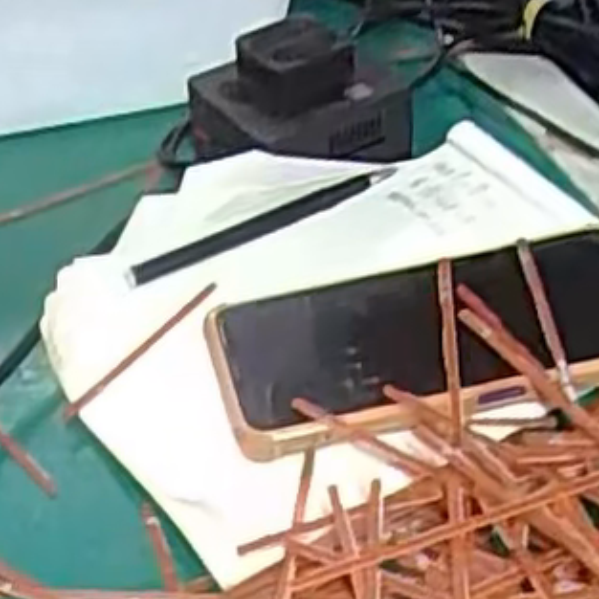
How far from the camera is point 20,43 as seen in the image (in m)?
0.571

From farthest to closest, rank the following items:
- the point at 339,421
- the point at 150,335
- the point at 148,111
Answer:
the point at 148,111, the point at 150,335, the point at 339,421

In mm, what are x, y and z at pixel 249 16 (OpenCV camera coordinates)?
(-23, -128, 579)

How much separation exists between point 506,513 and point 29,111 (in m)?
0.345

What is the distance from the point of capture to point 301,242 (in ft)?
1.743

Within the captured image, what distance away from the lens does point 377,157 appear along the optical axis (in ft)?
1.814

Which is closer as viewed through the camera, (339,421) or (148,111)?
(339,421)

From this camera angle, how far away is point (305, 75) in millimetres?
539

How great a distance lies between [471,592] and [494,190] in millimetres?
223

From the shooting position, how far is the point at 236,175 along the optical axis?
0.523 meters

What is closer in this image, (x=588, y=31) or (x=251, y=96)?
(x=251, y=96)

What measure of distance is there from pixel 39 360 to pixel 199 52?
19.1 cm

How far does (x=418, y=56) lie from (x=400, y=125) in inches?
3.93

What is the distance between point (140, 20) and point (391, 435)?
241 millimetres

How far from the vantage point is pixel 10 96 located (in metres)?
0.605

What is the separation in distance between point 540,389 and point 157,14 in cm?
25.0

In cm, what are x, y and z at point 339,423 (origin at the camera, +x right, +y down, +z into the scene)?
(1.4, 4.3, 42.9)

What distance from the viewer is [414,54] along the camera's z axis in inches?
25.18

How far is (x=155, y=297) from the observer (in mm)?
494

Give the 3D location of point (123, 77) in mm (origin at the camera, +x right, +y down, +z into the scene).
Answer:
(-85, -106, 605)

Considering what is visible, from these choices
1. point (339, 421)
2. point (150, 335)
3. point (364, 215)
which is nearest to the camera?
point (339, 421)

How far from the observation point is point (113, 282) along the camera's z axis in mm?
493

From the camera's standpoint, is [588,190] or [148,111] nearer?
[588,190]
